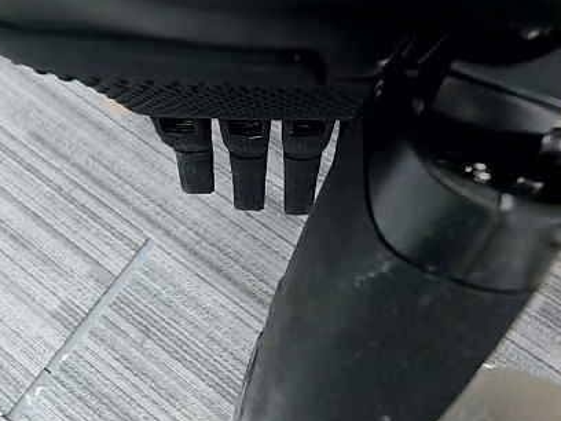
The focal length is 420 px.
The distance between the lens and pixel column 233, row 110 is three inches.
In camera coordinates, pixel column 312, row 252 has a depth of three inches.
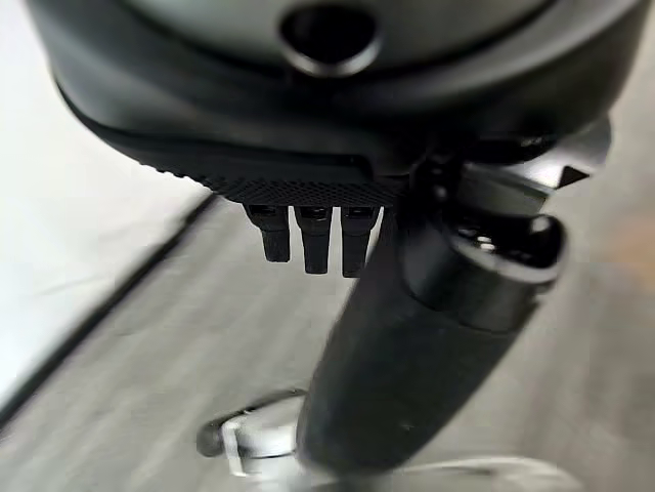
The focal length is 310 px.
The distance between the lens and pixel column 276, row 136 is two inches.
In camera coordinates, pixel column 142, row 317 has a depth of twenty-two inches.
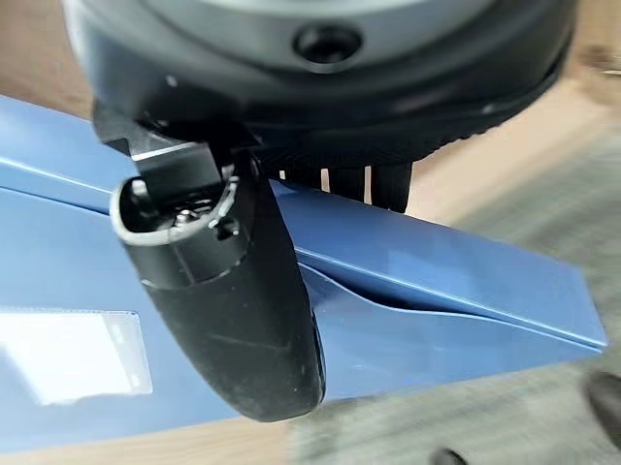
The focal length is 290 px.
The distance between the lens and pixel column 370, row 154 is three inches.
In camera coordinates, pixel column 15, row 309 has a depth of four inches.
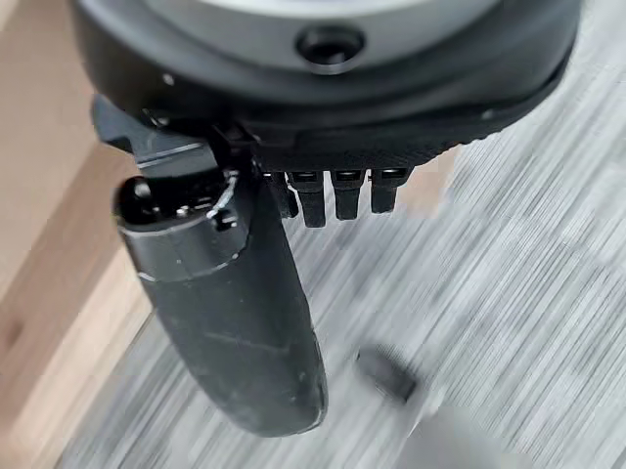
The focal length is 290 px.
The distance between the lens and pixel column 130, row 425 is twenty-two inches.
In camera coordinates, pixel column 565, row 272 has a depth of nineteen inches.
